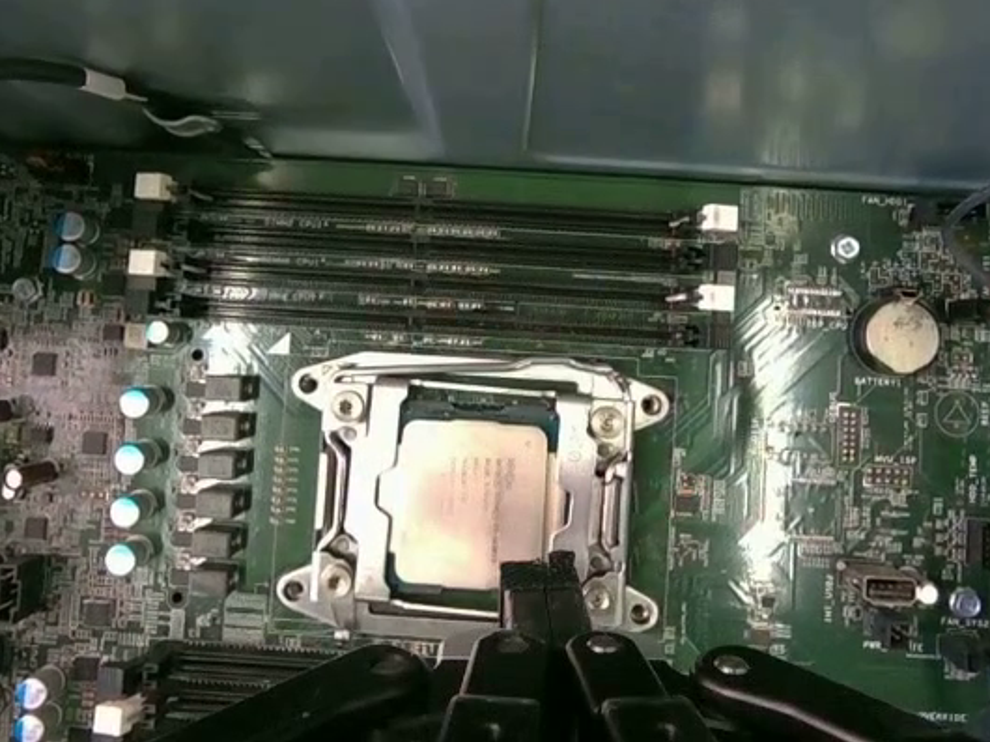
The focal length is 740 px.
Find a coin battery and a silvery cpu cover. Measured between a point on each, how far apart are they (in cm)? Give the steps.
Coin battery: pixel (895, 335), depth: about 19.8 cm
Silvery cpu cover: pixel (344, 481), depth: about 19.7 cm
Difference across the image: about 15.3 cm
Depth difference = 19.8 - 19.7 = 0.1 cm
Total distance = sqrt(difference across the image^2 + depth difference^2) = sqrt(15.3^2 + 0.1^2) = 15.3 cm
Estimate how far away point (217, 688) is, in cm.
19.3
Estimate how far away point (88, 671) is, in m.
0.198
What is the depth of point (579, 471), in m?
0.194
